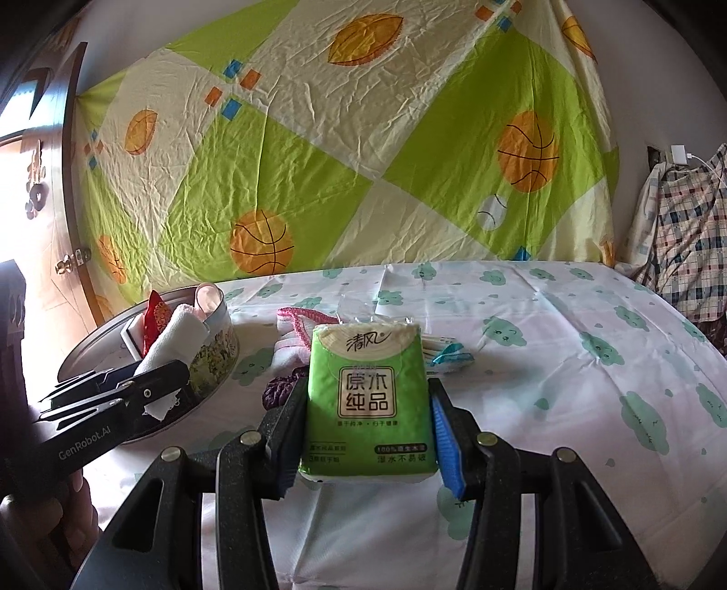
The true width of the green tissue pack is 1.8 inches.
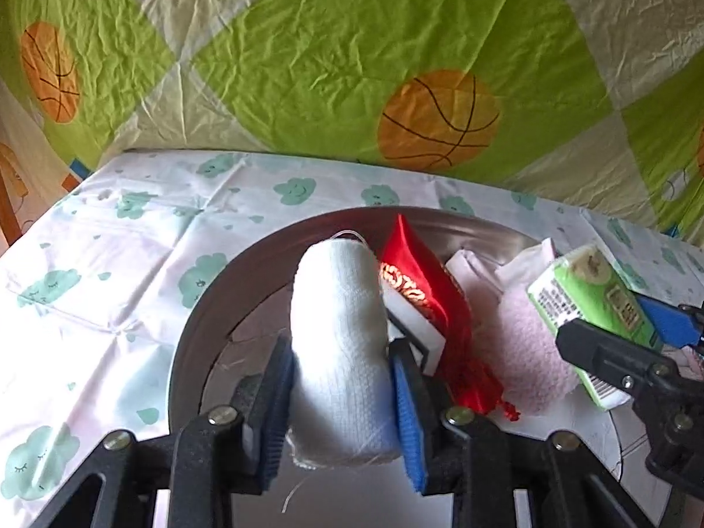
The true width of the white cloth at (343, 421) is 1.1 inches.
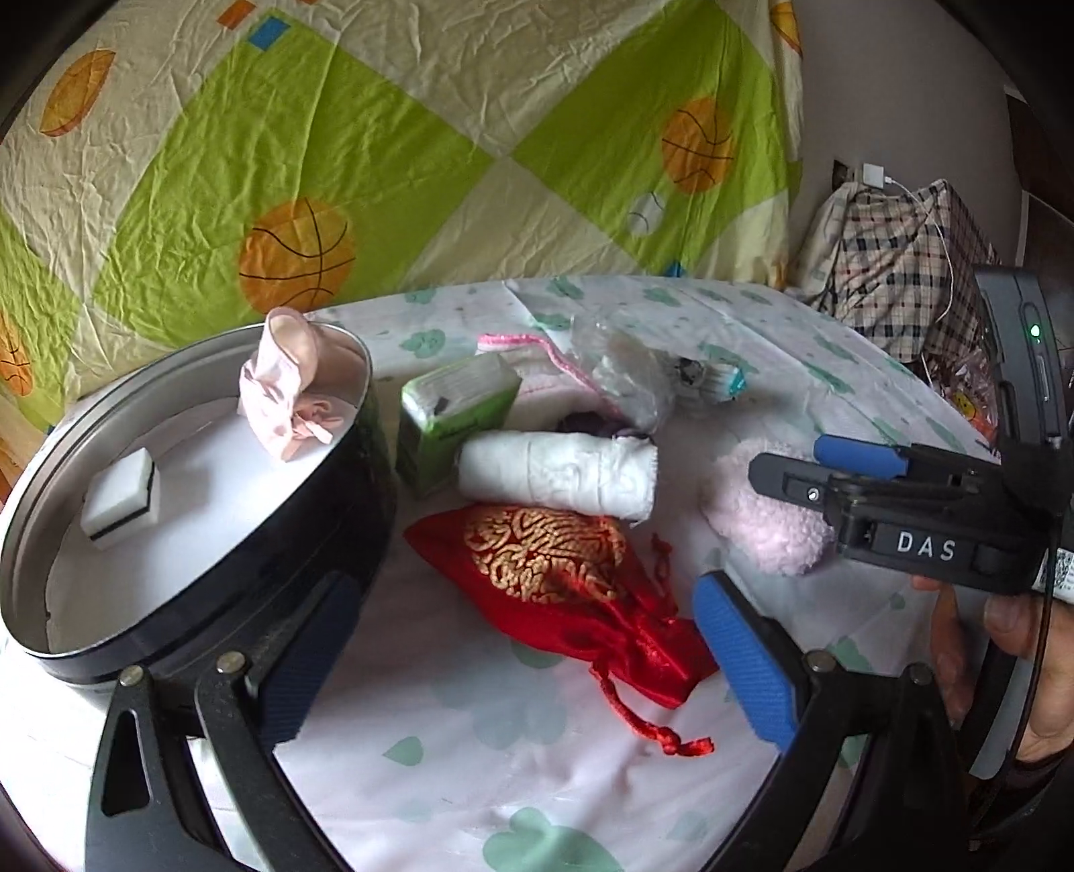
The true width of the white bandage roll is 1.1 inches.
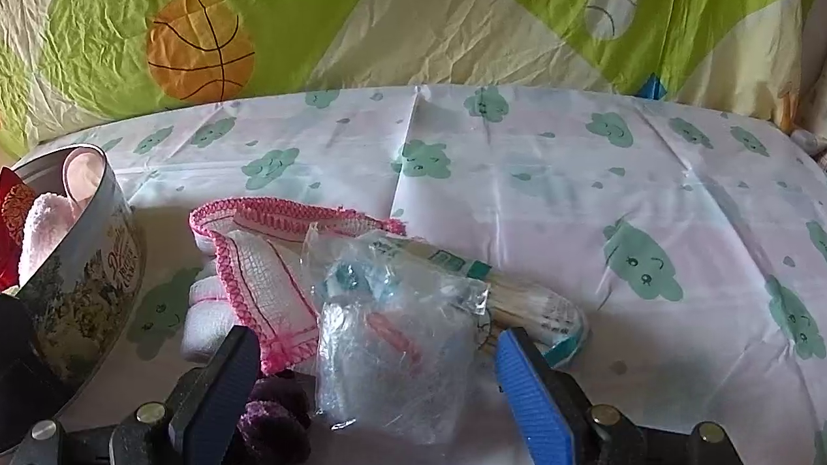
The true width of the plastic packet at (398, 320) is 1.9 inches.
